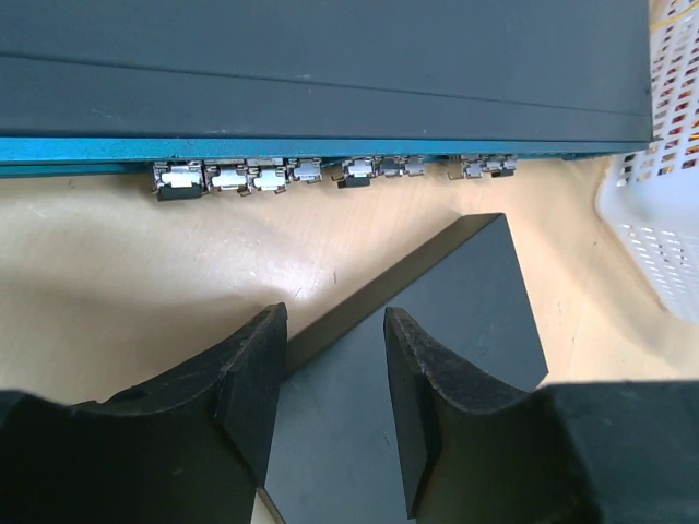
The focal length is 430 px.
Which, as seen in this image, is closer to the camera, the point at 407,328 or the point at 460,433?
the point at 460,433

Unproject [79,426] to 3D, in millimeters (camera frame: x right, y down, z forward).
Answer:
(-27, 15, 41)

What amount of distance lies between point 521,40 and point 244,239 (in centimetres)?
14.4

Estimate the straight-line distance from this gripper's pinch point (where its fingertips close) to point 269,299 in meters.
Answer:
0.030

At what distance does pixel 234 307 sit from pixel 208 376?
2.79 inches

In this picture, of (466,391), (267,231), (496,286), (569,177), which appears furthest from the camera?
(569,177)

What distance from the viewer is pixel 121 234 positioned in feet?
0.434

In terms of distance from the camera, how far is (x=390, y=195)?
0.645 ft

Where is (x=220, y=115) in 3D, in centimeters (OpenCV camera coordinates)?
(-3.3, -3.9, 10.7)

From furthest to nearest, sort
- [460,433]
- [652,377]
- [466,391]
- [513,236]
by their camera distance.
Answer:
[652,377] > [513,236] > [466,391] > [460,433]

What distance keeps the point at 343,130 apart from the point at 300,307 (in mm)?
73

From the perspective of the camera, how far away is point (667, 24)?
13.09 inches

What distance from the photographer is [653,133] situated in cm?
28.8

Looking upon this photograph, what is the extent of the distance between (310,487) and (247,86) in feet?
0.416

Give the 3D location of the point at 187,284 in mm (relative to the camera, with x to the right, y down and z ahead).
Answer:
(-56, 6, 145)

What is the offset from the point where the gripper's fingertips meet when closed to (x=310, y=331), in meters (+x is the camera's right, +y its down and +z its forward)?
(-0.010, 0.008, 0.017)

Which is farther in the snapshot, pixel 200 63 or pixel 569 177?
pixel 569 177

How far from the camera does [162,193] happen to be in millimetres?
124

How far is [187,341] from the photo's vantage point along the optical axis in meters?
0.145

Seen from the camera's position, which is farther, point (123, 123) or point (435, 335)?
point (435, 335)

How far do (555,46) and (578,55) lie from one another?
0.84 inches

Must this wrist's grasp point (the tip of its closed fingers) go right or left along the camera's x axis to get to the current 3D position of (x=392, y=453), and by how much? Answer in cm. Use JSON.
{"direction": "right", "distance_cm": 2.1}

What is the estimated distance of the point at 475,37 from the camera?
16.3 cm

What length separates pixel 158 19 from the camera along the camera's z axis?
3.86 inches

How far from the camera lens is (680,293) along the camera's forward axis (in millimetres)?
339

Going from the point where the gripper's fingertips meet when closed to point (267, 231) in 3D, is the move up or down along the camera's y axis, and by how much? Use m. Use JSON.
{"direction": "up", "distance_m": 0.030}
